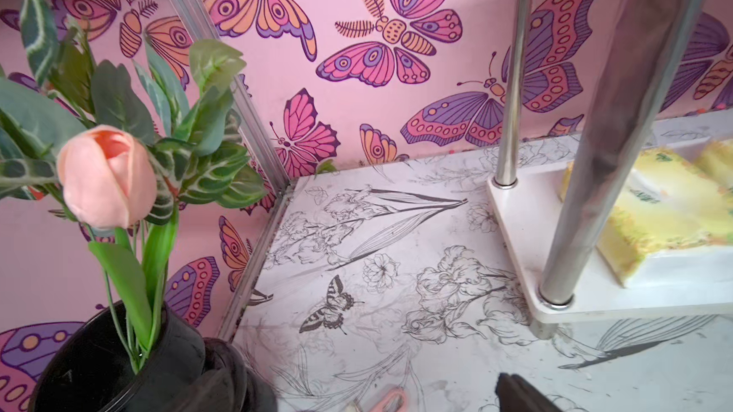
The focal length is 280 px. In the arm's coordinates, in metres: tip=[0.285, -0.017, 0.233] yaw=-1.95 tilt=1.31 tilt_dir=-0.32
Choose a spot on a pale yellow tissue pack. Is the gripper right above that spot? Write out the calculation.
Pale yellow tissue pack: at (681, 232)
Where the gripper would land: below the image
Gap right in the image ≈ 0.225 m
Gap up in the image ≈ 0.120 m
Image right, in the arm's axes = (cos(yaw), sin(yaw)) = (cos(-1.95), sin(-1.95)) = (-0.370, -0.929)
Image up, in the arm's axes = (-sin(yaw), cos(yaw)) = (0.929, -0.370)
Move = gap right * image right + gap up * image up = 0.225 * (-0.370, -0.929) + 0.120 * (0.929, -0.370) = (0.028, -0.253) m
Goal = tip + move = (0.285, -0.017) + (0.028, -0.253) = (0.313, -0.270) m
Distance to move = sqrt(0.028^2 + (-0.253)^2) = 0.255 m
Lined up (within 0.02 m)? 0.255 >= 0.02, so no
